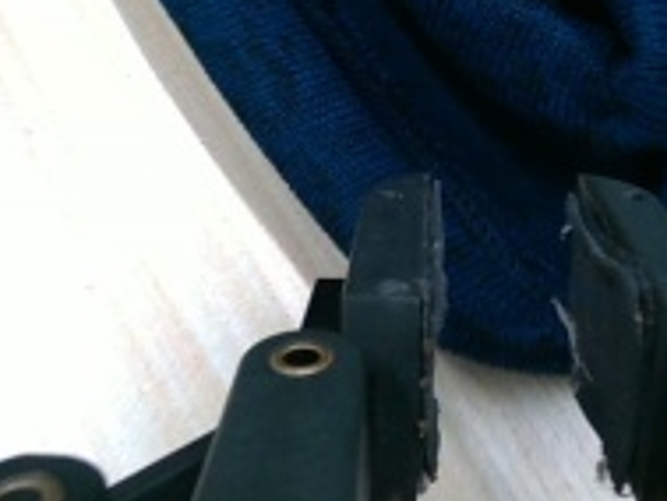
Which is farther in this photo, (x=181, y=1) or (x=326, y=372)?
(x=181, y=1)

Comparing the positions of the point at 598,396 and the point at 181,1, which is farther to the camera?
the point at 181,1

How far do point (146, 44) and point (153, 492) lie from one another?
11.8 cm

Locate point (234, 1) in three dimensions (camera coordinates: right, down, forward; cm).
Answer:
(-1.9, -4.8, 14.7)

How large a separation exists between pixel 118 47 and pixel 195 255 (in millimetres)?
50

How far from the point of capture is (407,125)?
0.145 m

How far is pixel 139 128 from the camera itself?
158 millimetres

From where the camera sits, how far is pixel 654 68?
11.3 centimetres

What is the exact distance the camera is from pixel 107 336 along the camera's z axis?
0.144 metres

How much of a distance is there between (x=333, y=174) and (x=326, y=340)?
0.216ft

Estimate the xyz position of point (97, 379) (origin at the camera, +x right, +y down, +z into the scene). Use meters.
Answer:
(-0.040, 0.022, 0.141)

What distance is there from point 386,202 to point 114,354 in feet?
0.235

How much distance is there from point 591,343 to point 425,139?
69mm

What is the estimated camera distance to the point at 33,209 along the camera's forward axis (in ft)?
0.499

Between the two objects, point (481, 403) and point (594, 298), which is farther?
point (481, 403)

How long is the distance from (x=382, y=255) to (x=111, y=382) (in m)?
0.077

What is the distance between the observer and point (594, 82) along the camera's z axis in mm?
116

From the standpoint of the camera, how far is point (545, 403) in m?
0.139

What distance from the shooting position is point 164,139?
157 mm

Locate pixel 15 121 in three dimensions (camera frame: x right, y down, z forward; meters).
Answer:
(-0.062, -0.026, 0.158)

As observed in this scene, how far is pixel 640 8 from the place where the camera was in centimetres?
11.2
